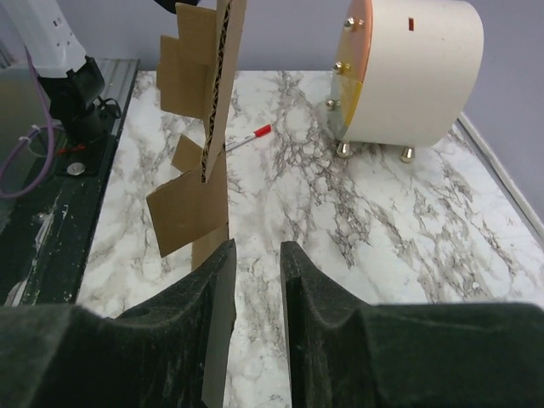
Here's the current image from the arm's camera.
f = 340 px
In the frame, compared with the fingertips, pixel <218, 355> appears lower.
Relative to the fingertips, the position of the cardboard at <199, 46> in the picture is higher.
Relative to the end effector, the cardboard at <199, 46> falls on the left.
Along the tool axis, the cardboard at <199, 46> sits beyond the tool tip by 0.20 meters.
